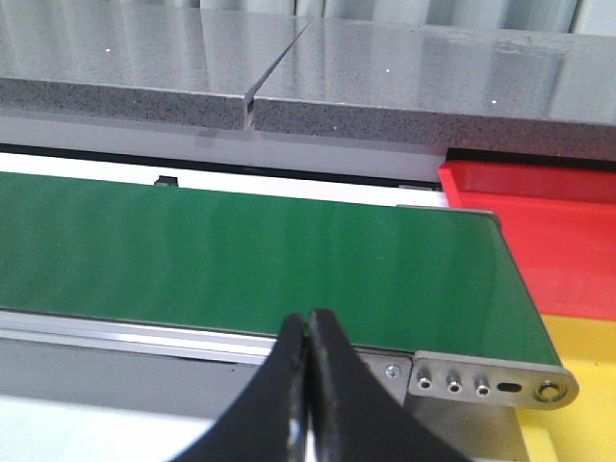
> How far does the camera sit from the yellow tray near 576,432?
28.2 cm
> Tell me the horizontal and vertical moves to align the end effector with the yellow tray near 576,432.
Right: 15.6 cm / down: 14.6 cm
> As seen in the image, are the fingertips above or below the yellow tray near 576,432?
Above
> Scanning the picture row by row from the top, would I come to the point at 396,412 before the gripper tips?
No
